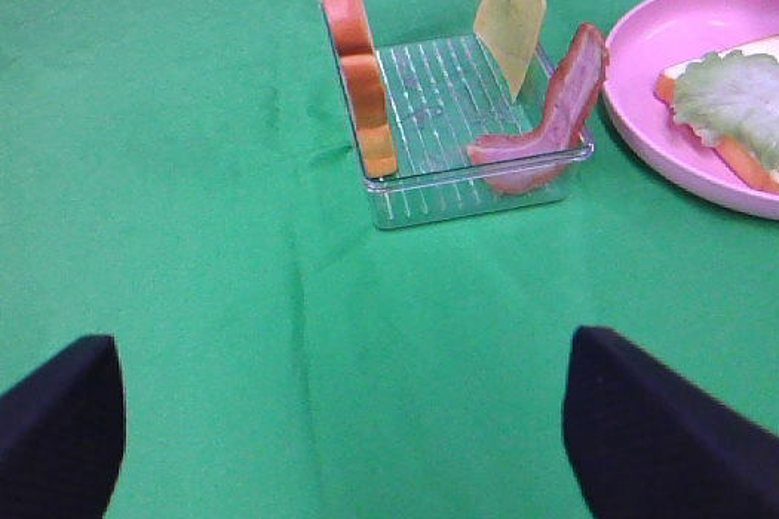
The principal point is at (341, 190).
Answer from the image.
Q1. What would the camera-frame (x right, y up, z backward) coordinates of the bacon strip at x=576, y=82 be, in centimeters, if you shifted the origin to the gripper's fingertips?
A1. (13.6, 9.4, -30.5)

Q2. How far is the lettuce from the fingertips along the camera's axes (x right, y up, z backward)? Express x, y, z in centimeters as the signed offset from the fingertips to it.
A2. (24.4, 8.5, -31.6)

